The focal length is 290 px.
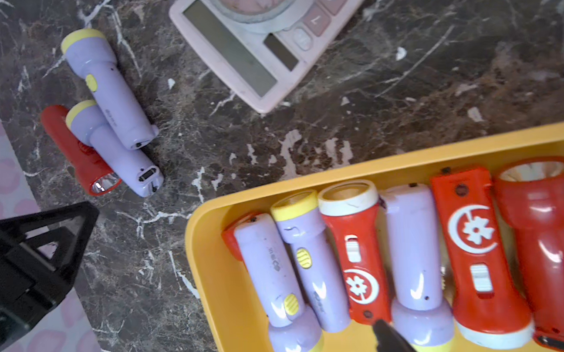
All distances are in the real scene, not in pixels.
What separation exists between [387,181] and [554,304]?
12.4cm

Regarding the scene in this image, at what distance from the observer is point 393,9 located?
0.770 ft

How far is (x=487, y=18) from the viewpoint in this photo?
216 mm

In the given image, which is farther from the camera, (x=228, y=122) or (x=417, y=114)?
(x=228, y=122)

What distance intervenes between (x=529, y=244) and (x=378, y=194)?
95 mm

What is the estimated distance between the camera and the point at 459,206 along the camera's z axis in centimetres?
19.5

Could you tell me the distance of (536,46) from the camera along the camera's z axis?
207 millimetres

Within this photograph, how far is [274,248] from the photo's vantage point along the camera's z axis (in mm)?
250

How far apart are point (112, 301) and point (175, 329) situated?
0.394 feet

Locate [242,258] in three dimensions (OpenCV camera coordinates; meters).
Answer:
(-0.035, 0.068, 0.259)

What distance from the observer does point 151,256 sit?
38.3 cm

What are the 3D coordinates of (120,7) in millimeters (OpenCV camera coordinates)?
(-186, -181, 339)

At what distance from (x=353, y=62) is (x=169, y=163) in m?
0.219

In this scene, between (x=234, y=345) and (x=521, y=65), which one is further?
(x=234, y=345)

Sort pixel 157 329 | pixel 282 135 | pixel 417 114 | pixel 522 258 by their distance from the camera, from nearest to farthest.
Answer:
pixel 522 258, pixel 417 114, pixel 282 135, pixel 157 329

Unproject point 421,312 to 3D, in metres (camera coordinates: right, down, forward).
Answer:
(0.104, 0.095, 0.218)

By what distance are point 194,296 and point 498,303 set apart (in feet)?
1.022

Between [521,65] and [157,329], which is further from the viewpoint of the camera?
[157,329]

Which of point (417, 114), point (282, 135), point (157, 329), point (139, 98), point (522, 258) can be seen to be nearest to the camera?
point (522, 258)

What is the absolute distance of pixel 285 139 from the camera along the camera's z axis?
279 millimetres

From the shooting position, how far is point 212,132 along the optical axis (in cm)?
30.9

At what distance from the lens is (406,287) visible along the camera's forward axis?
0.720ft

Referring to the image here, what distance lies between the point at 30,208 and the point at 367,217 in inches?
24.81
